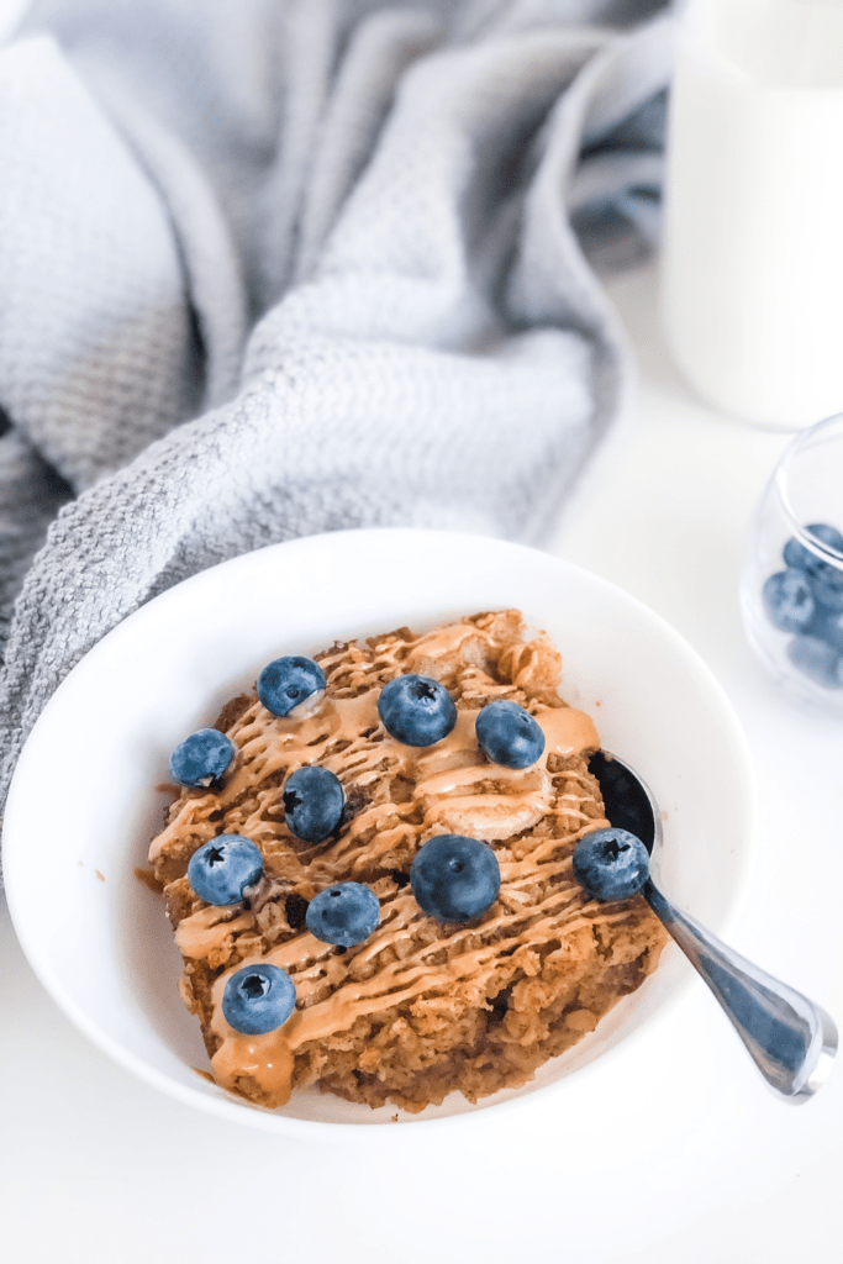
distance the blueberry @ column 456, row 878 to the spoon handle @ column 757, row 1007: 6.0cm
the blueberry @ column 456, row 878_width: 1.7cm
